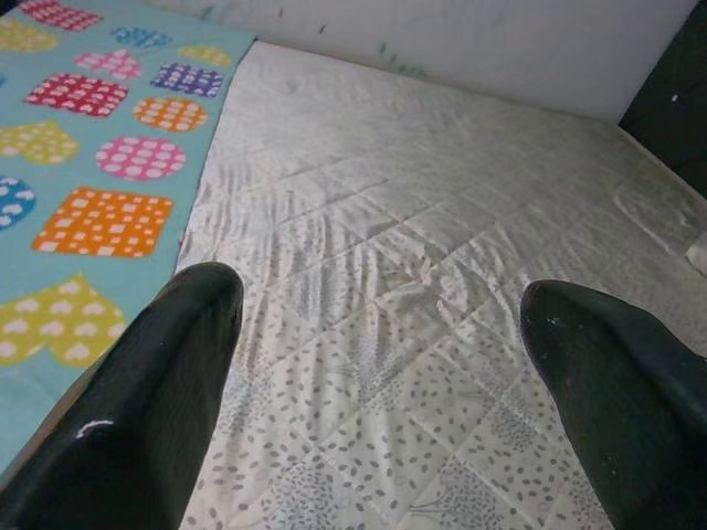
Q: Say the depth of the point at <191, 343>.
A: 72 mm.
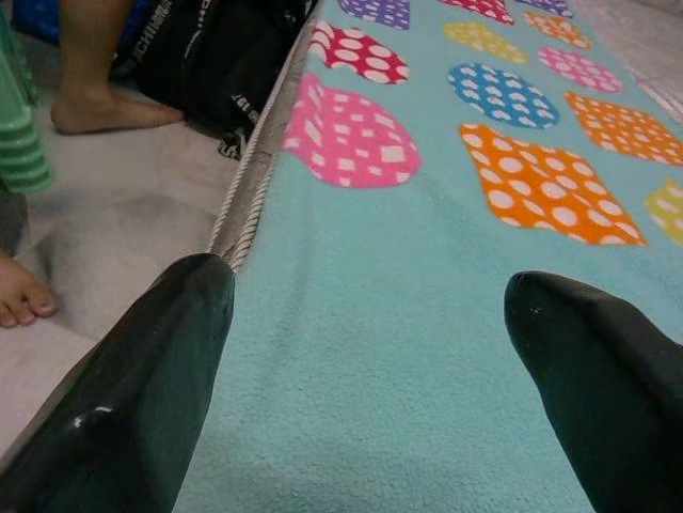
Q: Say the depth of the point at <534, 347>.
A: 92 mm.
